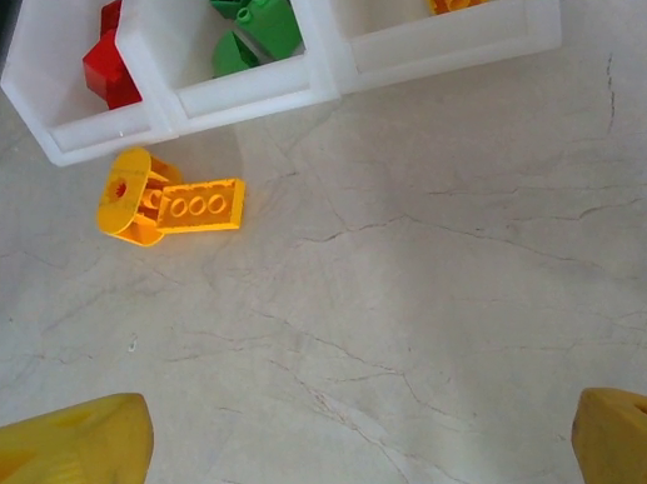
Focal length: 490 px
Stitching this image onto the left end of a panorama, would the orange legos sit nearer the stitch line than the far edge?
A: no B: yes
-> A
In the camera image, does the orange legos fail to be on the gripper's right?
A: no B: yes
-> B
